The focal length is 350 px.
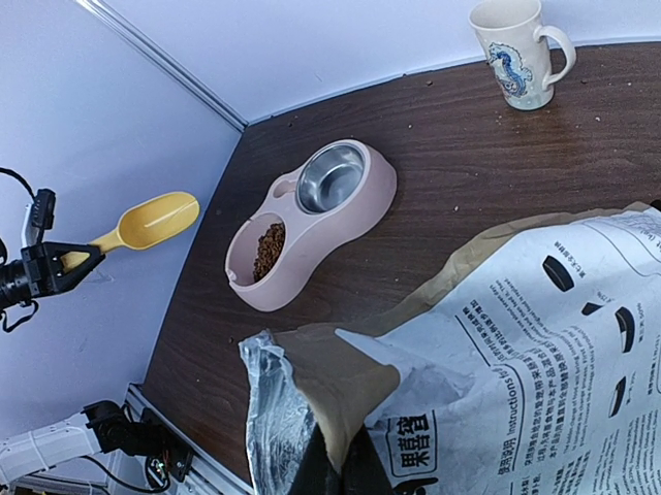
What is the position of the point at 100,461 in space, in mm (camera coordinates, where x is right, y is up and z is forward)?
(-530, -489, 561)

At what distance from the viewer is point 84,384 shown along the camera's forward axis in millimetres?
580

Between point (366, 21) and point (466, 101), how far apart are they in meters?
0.230

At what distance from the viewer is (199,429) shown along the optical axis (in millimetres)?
488

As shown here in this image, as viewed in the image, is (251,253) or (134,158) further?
(134,158)

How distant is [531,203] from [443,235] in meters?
0.111

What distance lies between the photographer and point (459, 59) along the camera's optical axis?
52.3 centimetres

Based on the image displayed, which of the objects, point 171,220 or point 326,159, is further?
point 326,159

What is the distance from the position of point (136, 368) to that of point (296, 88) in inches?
29.00

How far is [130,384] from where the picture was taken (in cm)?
66.7

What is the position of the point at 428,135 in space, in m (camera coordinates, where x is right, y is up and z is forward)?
(0.135, 0.161, 0.486)

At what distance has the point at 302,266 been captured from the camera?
1.590 ft

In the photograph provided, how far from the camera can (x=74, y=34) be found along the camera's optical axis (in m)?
0.533

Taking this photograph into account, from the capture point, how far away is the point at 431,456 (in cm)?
8.5

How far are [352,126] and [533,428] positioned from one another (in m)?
0.580

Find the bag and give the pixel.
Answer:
[516,341]

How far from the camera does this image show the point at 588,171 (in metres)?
0.321
